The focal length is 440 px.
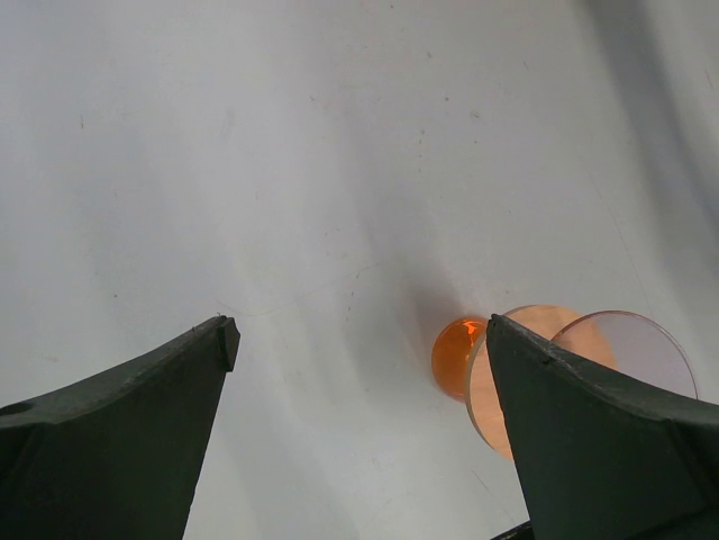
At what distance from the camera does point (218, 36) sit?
0.435m

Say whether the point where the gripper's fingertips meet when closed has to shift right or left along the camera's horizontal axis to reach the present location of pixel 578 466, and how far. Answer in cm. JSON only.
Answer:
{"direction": "right", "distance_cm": 4.6}

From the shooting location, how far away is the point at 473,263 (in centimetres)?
46.6

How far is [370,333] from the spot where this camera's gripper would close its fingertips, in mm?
298

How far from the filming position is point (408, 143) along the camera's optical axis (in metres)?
0.461

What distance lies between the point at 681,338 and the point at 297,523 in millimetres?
472

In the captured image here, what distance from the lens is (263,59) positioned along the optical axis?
1.448ft

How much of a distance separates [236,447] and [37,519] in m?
0.384

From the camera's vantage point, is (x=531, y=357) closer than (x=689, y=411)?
No

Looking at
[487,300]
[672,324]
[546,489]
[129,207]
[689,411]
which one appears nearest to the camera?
[689,411]

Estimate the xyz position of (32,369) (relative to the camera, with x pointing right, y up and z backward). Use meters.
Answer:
(-0.301, -0.087, -0.394)

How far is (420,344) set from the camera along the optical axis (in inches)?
17.80

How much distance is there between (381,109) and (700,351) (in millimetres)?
461

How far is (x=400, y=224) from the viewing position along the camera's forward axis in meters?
0.455

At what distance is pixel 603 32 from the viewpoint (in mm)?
507

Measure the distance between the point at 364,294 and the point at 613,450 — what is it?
0.372 meters

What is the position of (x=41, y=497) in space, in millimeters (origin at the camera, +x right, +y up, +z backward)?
(-47, -33, -63)

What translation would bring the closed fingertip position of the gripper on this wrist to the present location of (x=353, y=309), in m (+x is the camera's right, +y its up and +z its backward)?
(-0.008, -0.019, -0.294)

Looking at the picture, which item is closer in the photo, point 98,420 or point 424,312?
point 98,420

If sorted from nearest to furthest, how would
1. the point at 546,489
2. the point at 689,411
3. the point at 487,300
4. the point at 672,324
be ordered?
the point at 689,411 → the point at 546,489 → the point at 487,300 → the point at 672,324

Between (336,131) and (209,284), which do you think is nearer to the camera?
(209,284)

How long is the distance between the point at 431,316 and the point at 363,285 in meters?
0.079

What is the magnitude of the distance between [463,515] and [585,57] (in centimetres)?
52.5

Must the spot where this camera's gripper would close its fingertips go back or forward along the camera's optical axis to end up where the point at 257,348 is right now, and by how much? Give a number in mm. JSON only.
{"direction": "forward", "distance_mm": 277}

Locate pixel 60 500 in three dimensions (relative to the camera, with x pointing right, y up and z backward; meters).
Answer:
(-0.047, -0.035, -0.067)

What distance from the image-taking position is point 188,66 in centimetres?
42.9

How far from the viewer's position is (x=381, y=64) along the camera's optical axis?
0.461 meters
